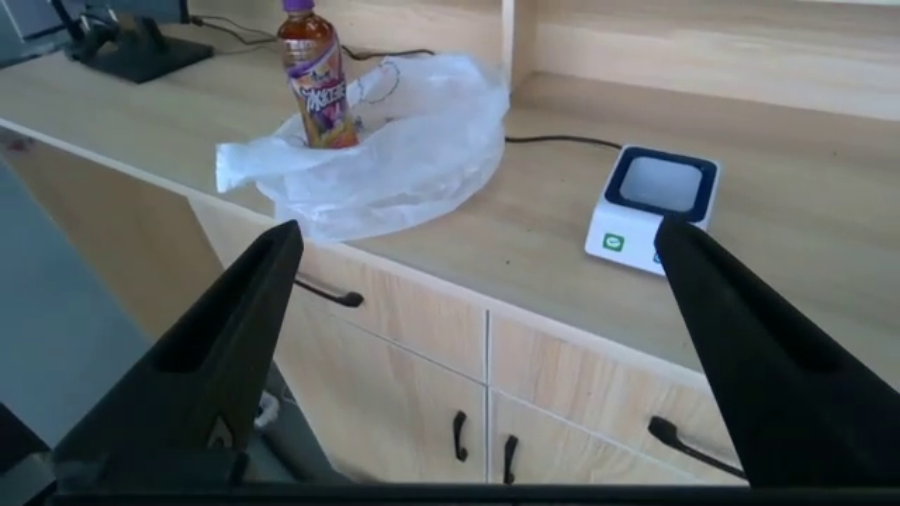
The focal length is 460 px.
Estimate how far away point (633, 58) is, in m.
0.665
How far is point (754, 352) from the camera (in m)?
0.083
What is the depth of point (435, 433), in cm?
66.9
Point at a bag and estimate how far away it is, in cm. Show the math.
Pixel: (408, 141)
Opposite edges: (276, 208), (505, 89)
Size in the image = sqrt((505 - 276)^2 + (208 - 89)^2) = 258 px
Physical size ≈ 25.2 cm
Depth = focal length * physical size / size in the image = 460 * 25.2 / 258 = 44.9 cm
